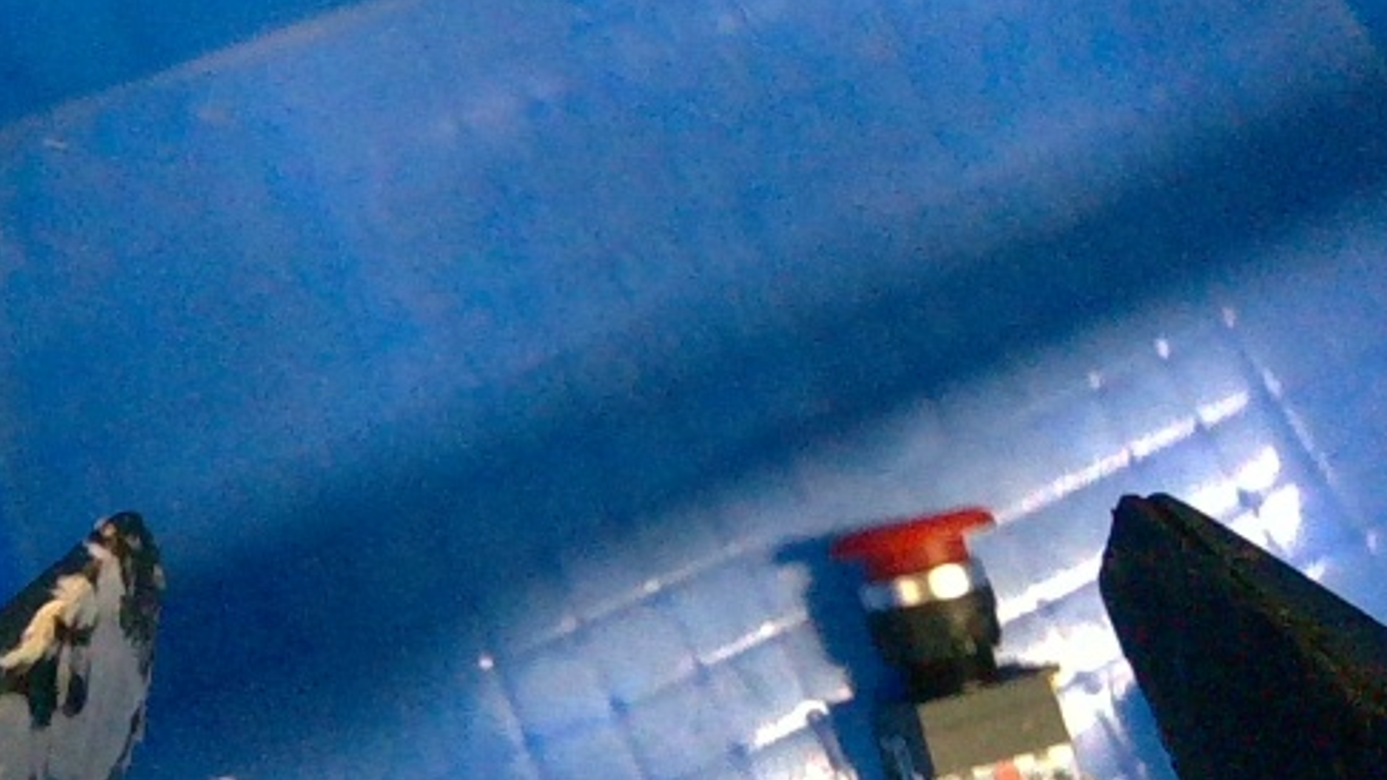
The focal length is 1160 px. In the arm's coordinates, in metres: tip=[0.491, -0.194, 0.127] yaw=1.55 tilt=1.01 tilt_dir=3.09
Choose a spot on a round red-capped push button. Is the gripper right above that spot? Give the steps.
Round red-capped push button: at (912, 545)
Going straight down, the gripper lands at: (568, 764)
Error right in the image: about 0.074 m
Error up in the image: about 0.041 m
Image right, in the arm's axes = (cos(yaw), sin(yaw)) = (cos(1.55), sin(1.55)) = (0.021, 1.000)
Image up, in the arm's axes = (-sin(yaw), cos(yaw)) = (-1.000, 0.021)
Move = error right * image right + error up * image up = 0.074 * (0.021, 1.000) + 0.041 * (-1.000, 0.021) = (-0.039, 0.075) m
New position = tip + move = (0.491, -0.194) + (-0.039, 0.075) = (0.452, -0.119) m
Distance to move = sqrt((-0.039)^2 + 0.075^2) = 0.085 m
Lined up (within 0.02 m)? 0.085 >= 0.02, so no
